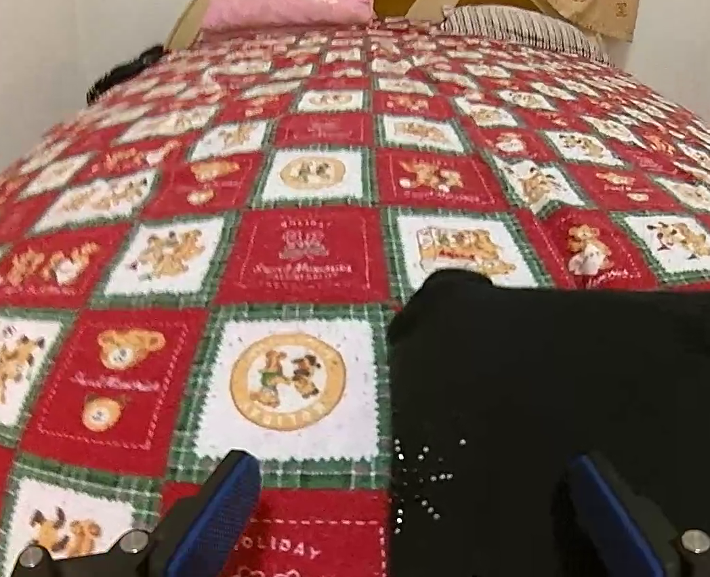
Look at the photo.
### Which is farther away in this picture, the black pants at pixel [627, 418] or the spot at pixel [553, 126]?
The spot at pixel [553, 126].

### Depth to the red checked bedspread at pixel [303, 257], please.
0.240 meters.

### distance camera the spot at pixel [474, 422]
0.134 meters.

### Quick one: the spot at pixel [446, 435] or the spot at pixel [177, 513], which is farther out from the camera?
The spot at pixel [446, 435].

### What's the straight distance from the black pants at pixel [627, 418] over to the red checked bedspread at pixel [303, 257]?
0.186 meters.

### Depth comparison between the spot at pixel [557, 121] and the spot at pixel [394, 232]: which is farther?
The spot at pixel [557, 121].

### How far off is the spot at pixel [631, 205] from whoever took this picture?
0.277 meters.

